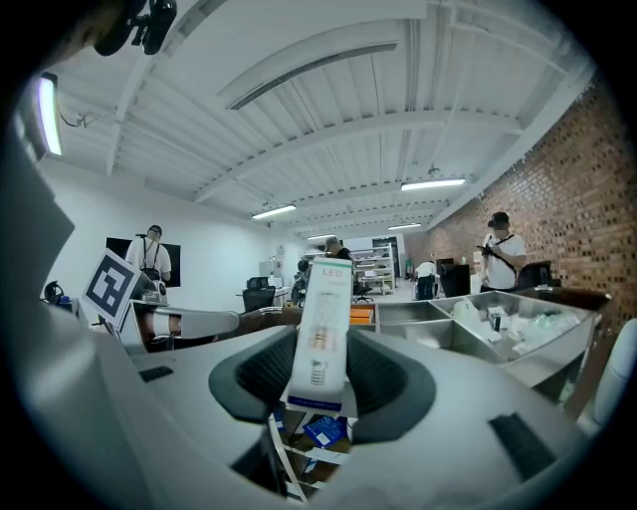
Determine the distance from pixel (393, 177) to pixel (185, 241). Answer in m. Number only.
4.41
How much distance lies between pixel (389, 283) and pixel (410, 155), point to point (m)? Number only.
4.33
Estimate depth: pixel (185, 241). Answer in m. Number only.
2.48
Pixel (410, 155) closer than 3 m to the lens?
yep
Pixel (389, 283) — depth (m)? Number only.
5.12
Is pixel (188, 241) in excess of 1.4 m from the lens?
yep
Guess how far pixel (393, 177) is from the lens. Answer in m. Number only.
2.59
